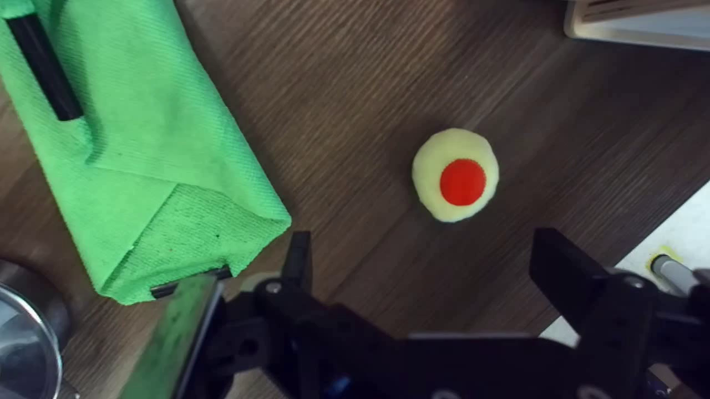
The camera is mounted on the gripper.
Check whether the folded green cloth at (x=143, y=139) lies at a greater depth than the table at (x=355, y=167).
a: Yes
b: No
b: No
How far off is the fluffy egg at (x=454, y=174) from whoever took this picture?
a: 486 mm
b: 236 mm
b: 236 mm
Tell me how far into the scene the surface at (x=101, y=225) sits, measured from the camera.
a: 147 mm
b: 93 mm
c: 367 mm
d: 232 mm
d: 232 mm
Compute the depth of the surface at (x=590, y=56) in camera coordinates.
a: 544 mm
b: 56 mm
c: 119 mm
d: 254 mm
d: 254 mm
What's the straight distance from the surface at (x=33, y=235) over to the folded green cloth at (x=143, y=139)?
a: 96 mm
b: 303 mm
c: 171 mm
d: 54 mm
a: 96 mm
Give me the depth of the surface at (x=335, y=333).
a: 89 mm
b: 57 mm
a: 89 mm
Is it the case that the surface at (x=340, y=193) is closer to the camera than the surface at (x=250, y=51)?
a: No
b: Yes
a: No
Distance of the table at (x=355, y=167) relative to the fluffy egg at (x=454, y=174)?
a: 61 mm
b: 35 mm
a: 61 mm
